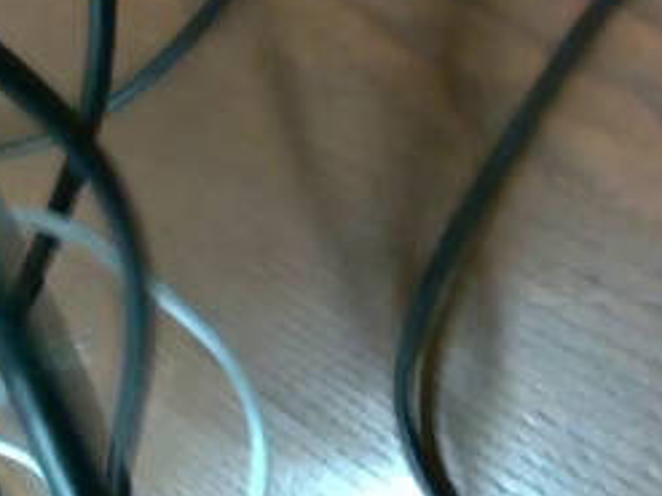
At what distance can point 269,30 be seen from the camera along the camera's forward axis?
22.9 centimetres

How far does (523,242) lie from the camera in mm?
202

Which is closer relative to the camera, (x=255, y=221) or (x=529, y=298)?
(x=529, y=298)

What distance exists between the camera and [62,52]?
0.260 metres

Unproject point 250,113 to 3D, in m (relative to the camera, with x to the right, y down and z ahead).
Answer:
(-0.022, -0.035, 0.232)

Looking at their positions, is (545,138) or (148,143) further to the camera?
(148,143)

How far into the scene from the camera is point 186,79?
0.241 meters

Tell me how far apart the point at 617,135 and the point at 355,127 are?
0.059 m

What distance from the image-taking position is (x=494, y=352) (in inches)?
8.08

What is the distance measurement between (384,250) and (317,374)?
0.119 feet

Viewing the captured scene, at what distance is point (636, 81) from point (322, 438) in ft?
0.353

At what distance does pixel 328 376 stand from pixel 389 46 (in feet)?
0.267

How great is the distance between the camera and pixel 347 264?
8.67 inches

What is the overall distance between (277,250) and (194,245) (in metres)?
0.026

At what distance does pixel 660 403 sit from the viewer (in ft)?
0.626

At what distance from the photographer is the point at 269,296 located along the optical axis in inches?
9.05

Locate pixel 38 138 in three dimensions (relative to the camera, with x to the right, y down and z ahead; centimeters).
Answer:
(-9.1, -3.5, 26.5)

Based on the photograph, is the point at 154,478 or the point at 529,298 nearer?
the point at 529,298

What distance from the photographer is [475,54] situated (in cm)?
20.7

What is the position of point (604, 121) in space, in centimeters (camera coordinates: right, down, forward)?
(5.5, -2.6, 19.5)
